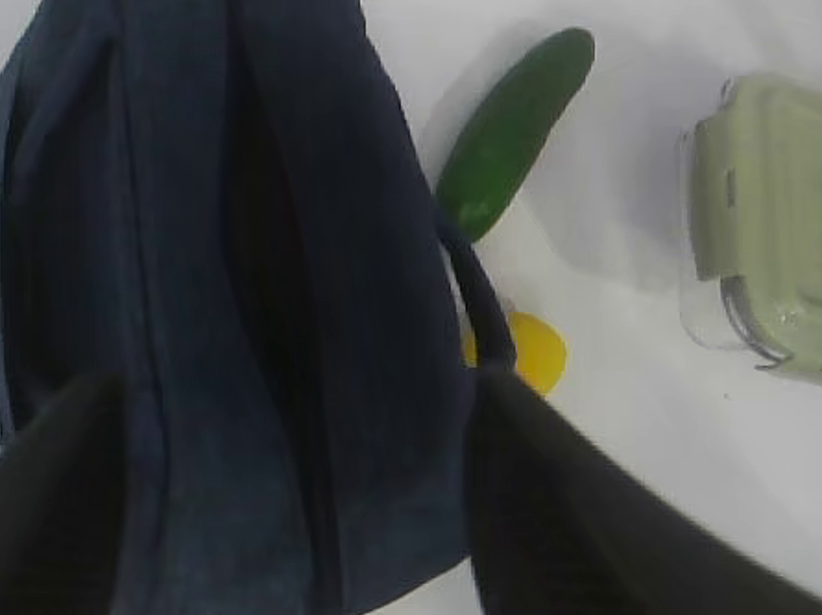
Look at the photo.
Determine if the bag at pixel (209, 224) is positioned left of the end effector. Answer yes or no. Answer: Yes.
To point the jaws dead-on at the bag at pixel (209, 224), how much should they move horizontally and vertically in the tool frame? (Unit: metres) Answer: left 0.022 and down 0.022
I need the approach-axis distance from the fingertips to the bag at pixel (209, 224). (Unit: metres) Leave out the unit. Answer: 0.124
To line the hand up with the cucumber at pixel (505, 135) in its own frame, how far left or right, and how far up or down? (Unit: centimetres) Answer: right 11.5 and down 7.2
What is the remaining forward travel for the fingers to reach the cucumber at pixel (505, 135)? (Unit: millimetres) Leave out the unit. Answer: 362
